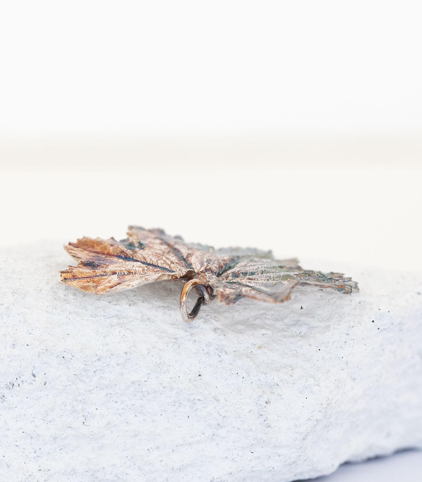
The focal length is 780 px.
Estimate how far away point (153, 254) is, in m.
0.113
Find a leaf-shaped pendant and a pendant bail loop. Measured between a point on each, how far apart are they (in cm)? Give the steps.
Leaf-shaped pendant: at (190, 267), depth ≈ 11.1 cm
Pendant bail loop: at (199, 301), depth ≈ 10.6 cm
Difference across the image ≈ 0.5 cm
Depth difference = 11.1 - 10.6 = 0.5 cm
Straight-line distance = sqrt(difference across the image^2 + depth difference^2) = sqrt(0.5^2 + 0.5^2) = 0.7 cm
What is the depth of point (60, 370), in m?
0.101
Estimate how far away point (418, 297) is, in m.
0.116
